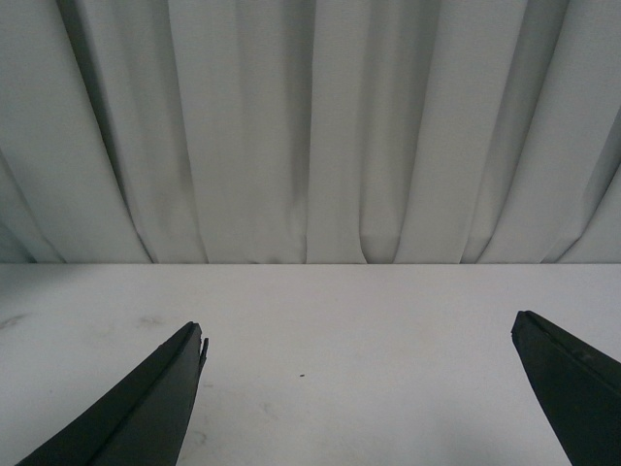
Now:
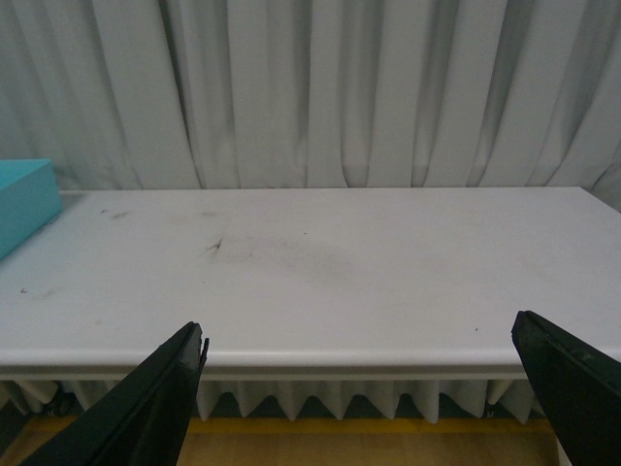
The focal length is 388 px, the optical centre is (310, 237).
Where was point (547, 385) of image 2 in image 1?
on the gripper
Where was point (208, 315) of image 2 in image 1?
[208, 316]
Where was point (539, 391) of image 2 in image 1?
on the gripper
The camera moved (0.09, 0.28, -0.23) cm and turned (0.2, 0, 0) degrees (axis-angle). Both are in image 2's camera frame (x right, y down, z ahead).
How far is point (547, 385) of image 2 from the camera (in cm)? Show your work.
In image 1: it moves with the camera, so can't triangulate
Estimated depth: about 8.7 cm
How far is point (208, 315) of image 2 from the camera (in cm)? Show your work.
In image 1: (208, 316)
Lens distortion: small
With the camera's turn undone = (208, 316) rotated by (-0.2, 0, 0) degrees = (208, 317)
Shift in y = 317 - 315 = 2 px, too small to triangulate
Estimated depth: about 48.1 cm
